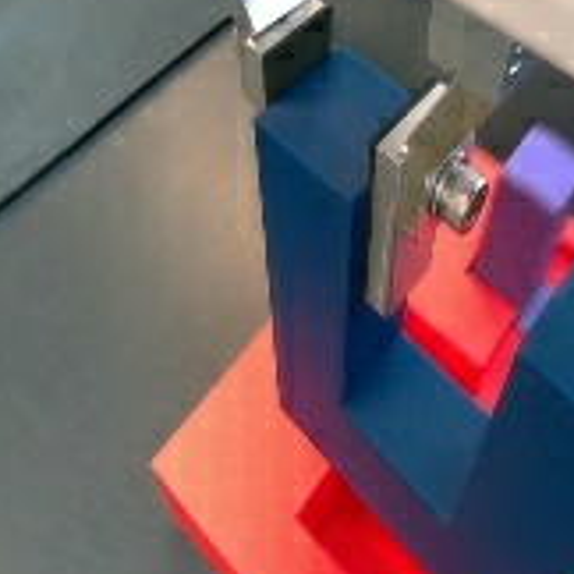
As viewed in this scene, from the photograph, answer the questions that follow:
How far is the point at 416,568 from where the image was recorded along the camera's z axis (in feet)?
0.87

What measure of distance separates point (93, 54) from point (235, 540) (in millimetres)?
321

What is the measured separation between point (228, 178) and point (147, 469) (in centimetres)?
17.3

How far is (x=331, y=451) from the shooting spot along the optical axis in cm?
19.9

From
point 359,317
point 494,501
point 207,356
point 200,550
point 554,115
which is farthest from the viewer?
point 554,115

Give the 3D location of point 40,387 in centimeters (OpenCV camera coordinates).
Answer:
(-14.7, 4.6, 33.5)

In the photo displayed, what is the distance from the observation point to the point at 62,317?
0.36m

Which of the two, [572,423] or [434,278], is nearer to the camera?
[572,423]

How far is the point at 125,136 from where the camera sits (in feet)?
1.43

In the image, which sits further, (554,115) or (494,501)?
(554,115)

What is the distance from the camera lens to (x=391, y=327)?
0.18m

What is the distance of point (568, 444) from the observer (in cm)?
10.5

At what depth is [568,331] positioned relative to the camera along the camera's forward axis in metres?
0.11

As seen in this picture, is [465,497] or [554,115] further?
[554,115]

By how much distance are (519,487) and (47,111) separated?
39.6 centimetres

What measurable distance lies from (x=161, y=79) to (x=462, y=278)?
28.9cm

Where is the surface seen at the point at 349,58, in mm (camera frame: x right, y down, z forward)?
(17, -45, 148)

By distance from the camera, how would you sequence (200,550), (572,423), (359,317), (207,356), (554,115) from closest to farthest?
(572,423) < (359,317) < (200,550) < (207,356) < (554,115)

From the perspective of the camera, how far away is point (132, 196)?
1.329 feet

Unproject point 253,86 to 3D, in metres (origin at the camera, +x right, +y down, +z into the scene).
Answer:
(-0.008, -0.038, 0.143)

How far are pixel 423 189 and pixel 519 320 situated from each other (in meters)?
0.20

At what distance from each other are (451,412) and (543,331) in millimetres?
73

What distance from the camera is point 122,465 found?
0.31 metres
